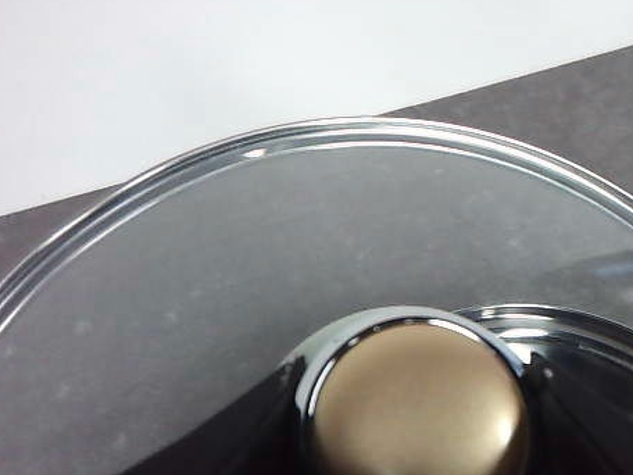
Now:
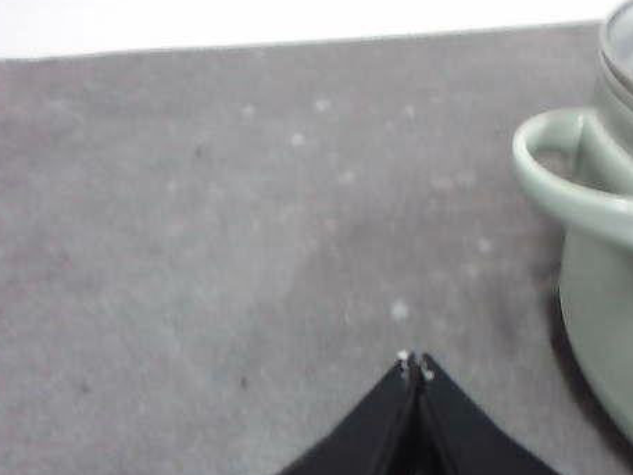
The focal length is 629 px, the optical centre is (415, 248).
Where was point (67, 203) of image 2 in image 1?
out of view
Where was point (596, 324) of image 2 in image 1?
out of view
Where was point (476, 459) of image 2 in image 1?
on the gripper
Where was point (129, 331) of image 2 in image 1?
out of view
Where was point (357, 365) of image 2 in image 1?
out of view
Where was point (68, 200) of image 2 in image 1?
out of view
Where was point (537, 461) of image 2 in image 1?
on the gripper
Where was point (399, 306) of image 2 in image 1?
out of view
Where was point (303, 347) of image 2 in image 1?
out of view
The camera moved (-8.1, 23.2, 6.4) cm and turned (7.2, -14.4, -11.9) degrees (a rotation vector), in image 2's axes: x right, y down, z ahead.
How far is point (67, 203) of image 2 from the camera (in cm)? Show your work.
Match in image 1: out of view, so can't triangulate
Depth by eye ≈ 44.8 cm
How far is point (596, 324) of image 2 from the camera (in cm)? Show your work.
Match in image 1: out of view, so can't triangulate
Depth by eye ≈ 24.4 cm
